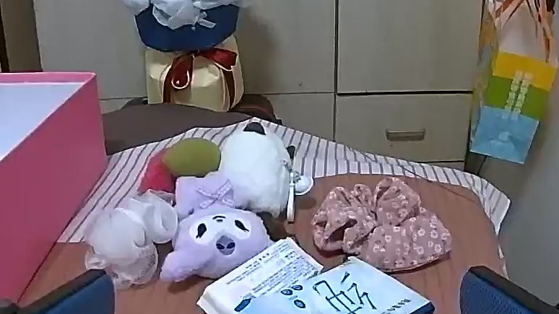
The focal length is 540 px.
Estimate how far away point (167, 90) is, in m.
1.009
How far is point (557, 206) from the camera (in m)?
0.824
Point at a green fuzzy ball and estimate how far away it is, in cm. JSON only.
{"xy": [196, 154], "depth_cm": 47.5}
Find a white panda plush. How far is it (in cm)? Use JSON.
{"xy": [256, 161], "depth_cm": 47.4}
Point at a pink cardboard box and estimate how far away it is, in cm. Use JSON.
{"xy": [23, 175], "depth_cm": 39.2}
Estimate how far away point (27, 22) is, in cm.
137.4
